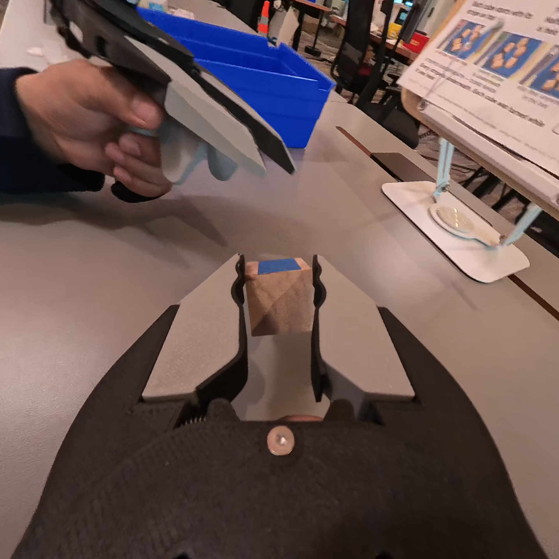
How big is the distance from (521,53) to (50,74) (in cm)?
42.0

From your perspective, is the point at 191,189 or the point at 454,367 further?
the point at 191,189

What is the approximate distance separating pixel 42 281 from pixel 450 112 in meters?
0.448

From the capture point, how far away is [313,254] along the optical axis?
275 mm

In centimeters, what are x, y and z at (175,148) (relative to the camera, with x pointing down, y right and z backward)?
(-8.4, -6.6, -15.0)

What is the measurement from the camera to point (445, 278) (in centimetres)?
30.6

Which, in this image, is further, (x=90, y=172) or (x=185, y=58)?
(x=90, y=172)

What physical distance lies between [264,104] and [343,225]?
0.213 m

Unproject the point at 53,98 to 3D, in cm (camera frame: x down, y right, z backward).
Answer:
(-12.4, -15.5, -16.1)

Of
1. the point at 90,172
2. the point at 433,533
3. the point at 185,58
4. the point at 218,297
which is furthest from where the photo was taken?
the point at 90,172

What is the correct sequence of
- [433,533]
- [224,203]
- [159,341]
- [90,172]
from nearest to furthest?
[433,533] < [159,341] < [90,172] < [224,203]

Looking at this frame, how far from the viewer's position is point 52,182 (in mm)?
210

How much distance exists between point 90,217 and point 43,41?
1.747ft

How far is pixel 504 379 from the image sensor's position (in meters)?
0.231

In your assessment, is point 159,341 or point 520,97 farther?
point 520,97

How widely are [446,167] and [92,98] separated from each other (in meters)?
0.463

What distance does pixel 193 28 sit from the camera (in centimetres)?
39.6

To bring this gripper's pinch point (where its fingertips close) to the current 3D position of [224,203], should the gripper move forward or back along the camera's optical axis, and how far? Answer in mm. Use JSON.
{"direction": "forward", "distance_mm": 140}

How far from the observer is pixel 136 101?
139 mm

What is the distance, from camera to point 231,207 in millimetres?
290

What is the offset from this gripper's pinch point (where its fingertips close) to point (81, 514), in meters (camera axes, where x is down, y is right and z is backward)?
(0.055, -0.034, 0.113)

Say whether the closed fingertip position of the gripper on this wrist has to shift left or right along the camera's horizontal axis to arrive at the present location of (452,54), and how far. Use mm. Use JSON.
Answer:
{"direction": "right", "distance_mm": 209}

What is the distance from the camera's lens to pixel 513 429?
0.202m

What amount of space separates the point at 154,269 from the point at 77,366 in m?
0.091

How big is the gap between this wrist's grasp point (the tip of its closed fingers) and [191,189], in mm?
203

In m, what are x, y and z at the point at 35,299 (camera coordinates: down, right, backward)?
(0.015, -0.183, -0.176)

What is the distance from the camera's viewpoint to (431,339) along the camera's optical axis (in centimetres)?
24.1
